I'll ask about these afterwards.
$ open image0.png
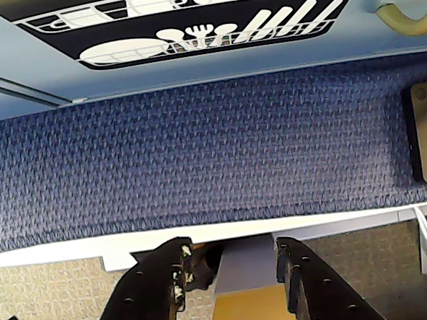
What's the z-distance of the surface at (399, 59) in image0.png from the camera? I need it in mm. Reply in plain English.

It's about 292 millimetres away.

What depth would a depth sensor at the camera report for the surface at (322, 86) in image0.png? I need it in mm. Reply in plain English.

I'd estimate 296 millimetres.

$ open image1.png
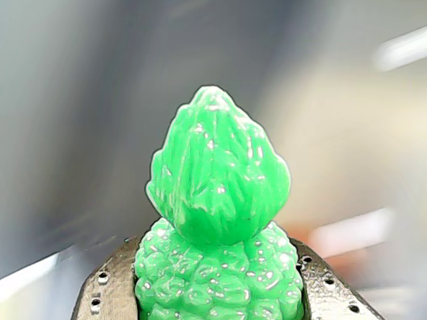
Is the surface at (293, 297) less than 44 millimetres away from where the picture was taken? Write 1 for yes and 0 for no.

0

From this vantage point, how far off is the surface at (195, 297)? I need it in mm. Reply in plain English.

About 102 millimetres.

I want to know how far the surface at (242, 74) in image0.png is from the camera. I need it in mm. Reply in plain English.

Roughly 299 millimetres from the viewpoint.

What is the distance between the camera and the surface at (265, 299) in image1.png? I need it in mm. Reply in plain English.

Around 105 millimetres.

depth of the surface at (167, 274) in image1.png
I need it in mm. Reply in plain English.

Its depth is about 109 millimetres.

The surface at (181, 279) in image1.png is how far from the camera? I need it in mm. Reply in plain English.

About 107 millimetres from the camera.

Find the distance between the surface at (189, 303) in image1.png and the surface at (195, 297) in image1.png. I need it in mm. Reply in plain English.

The distance is about 2 millimetres.

